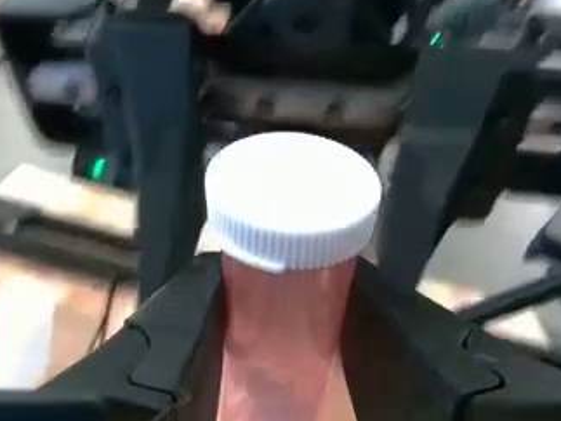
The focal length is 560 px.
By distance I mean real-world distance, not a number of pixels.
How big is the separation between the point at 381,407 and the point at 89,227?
0.650 m

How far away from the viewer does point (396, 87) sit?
0.161 metres

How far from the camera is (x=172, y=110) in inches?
5.40

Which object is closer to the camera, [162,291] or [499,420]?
[499,420]

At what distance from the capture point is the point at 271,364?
95 mm

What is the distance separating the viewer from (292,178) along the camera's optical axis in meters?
0.088

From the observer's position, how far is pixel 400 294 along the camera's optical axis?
0.291 ft

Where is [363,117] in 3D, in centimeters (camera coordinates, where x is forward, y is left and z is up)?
(16.3, -2.4, 2.7)

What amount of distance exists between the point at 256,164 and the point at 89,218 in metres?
0.671

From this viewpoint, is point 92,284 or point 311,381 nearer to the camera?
point 311,381

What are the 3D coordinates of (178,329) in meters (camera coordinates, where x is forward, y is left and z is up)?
(0.072, 0.013, -0.015)

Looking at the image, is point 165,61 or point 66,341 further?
point 66,341

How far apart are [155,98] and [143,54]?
11 mm

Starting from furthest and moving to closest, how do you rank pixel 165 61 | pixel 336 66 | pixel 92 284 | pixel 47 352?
1. pixel 92 284
2. pixel 47 352
3. pixel 336 66
4. pixel 165 61

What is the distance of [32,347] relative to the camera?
303 mm

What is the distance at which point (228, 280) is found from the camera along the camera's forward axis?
0.089m

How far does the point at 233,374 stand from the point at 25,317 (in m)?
0.236

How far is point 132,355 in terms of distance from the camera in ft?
0.214

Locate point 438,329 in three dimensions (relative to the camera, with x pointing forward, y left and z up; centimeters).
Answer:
(7.7, -2.1, -1.6)

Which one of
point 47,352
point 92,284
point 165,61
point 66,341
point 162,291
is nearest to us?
point 162,291

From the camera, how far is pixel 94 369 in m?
0.062

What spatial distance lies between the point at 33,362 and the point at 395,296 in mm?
282

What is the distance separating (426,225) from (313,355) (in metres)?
0.060
